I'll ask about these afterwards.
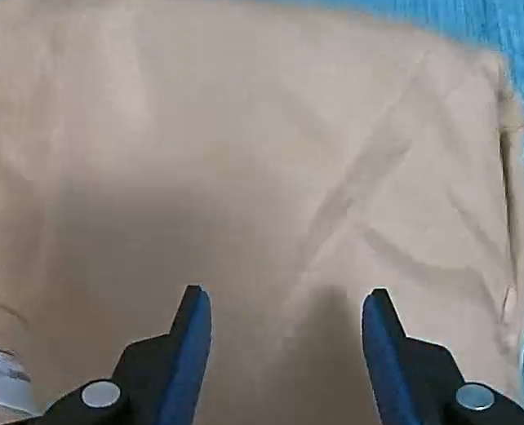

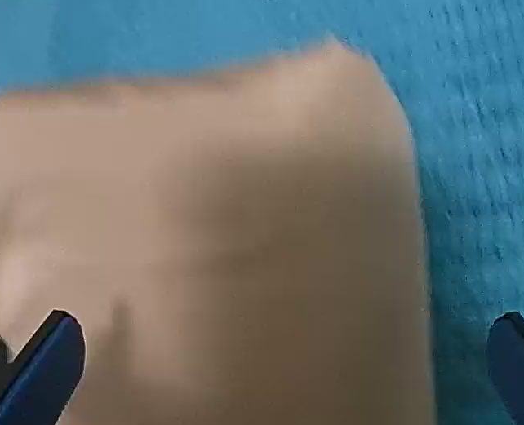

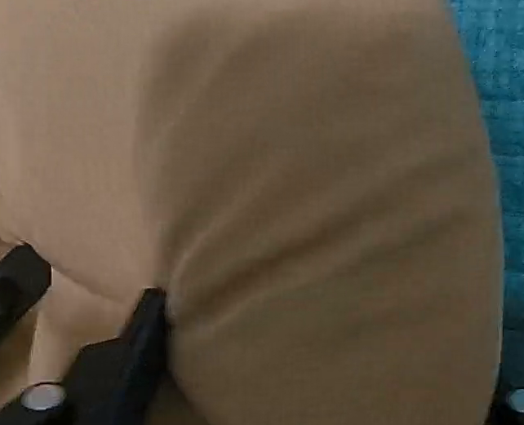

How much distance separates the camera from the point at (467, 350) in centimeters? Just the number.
7.6
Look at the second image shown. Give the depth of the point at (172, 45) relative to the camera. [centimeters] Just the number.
31.2
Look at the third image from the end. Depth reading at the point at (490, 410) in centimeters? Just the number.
7.5
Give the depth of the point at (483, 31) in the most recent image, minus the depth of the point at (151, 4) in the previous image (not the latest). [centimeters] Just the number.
-19.2
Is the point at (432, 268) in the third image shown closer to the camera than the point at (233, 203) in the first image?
yes
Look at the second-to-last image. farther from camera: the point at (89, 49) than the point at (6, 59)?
no
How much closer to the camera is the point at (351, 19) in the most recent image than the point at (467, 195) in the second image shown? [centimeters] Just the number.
11.4
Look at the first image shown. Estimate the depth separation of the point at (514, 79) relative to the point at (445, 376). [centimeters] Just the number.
19.7
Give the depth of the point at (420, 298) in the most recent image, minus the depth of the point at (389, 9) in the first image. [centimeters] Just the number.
-23.3
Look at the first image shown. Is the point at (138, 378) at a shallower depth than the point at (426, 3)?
yes
